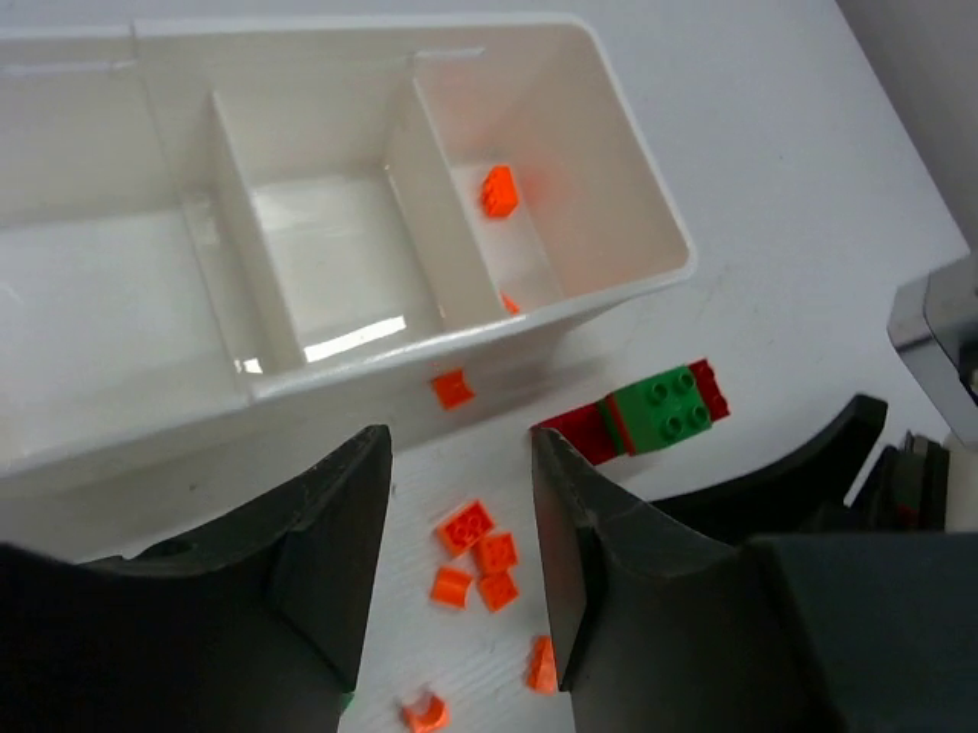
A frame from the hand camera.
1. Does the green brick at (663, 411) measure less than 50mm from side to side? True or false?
true
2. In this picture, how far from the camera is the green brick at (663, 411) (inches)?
approx. 10.3in
